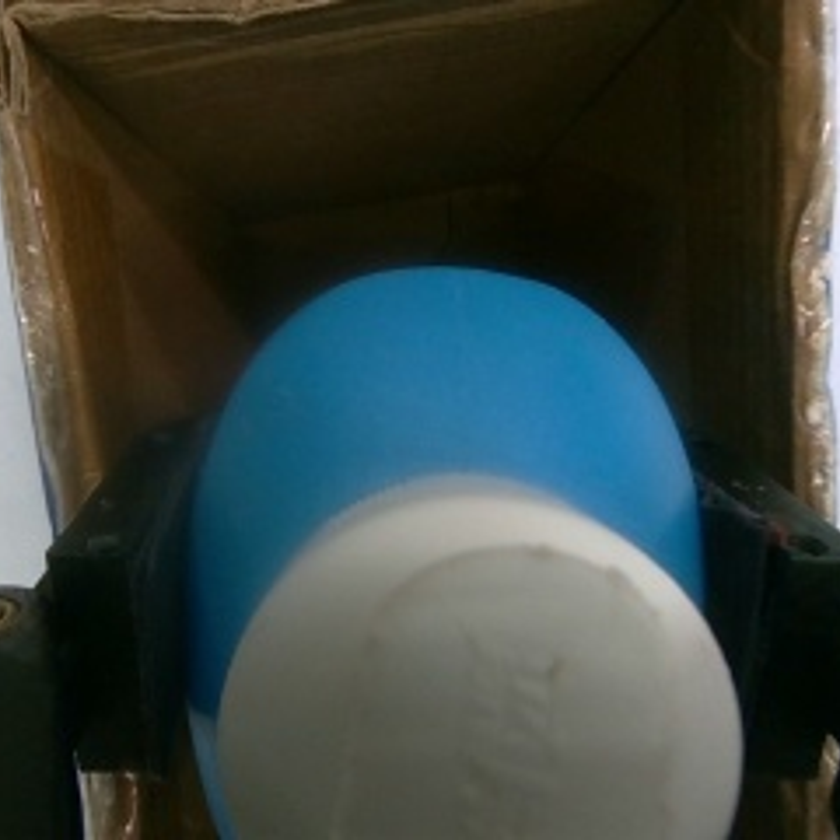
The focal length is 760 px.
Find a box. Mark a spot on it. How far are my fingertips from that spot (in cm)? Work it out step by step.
Where the fingertips would meet: pixel (408, 471), depth ≈ 11.4 cm
Box: pixel (264, 148), depth ≈ 16.0 cm
Forward = object depth - fingertip depth = 16.0 - 11.4 = 4.6 cm
Right of the fingertips ≈ -2.6 cm
Down from the fingertips ≈ -6.5 cm
Distance = sqrt(forward^2 + right^2 + down^2) = sqrt(4.6^2 + (-2.6)^2 + (-6.5)^2) = 8.4 cm
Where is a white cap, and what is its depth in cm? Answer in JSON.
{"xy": [481, 691], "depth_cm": 5.6}
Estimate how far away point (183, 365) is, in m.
0.152
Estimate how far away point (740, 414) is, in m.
0.087
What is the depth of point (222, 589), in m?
0.078
